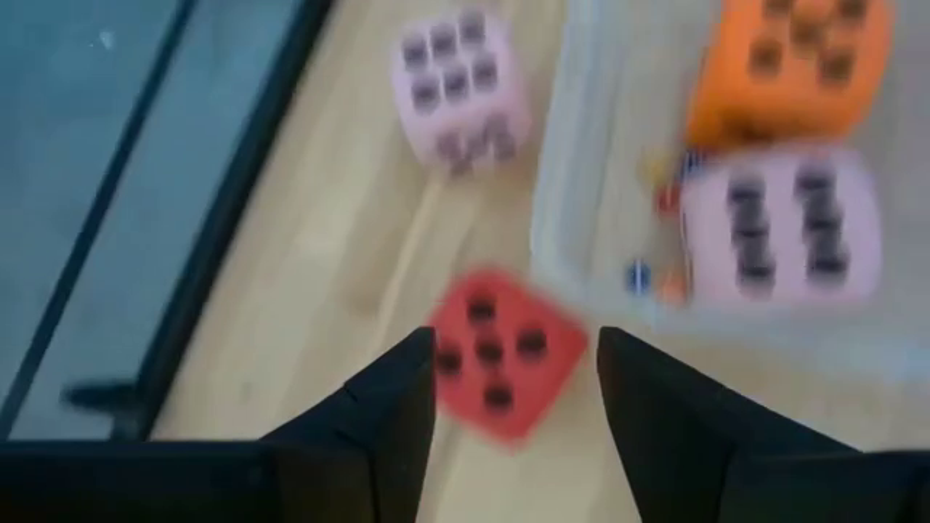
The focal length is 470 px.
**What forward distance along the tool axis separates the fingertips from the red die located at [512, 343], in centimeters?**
11.5 centimeters

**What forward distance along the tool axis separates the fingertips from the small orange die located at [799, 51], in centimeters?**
17.1 centimeters

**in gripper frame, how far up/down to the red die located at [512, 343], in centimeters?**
6.2 centimeters down

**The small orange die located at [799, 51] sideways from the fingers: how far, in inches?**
6.4 inches to the right

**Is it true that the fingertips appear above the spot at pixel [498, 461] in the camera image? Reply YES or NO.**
YES

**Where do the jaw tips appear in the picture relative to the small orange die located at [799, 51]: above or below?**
below

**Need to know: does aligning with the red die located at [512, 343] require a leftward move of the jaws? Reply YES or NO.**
NO

